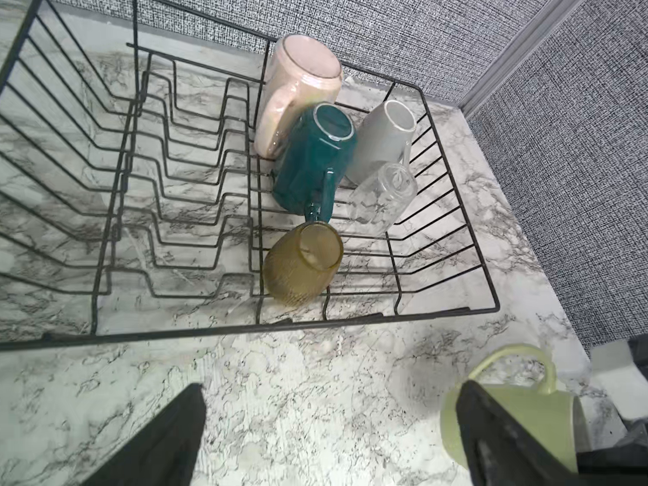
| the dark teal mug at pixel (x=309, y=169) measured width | 7.0 cm |
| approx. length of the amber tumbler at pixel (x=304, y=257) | 9.3 cm |
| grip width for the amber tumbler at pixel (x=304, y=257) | 6.2 cm |
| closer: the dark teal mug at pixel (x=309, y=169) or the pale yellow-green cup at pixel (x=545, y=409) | the pale yellow-green cup |
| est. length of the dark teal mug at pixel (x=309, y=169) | 12.5 cm |
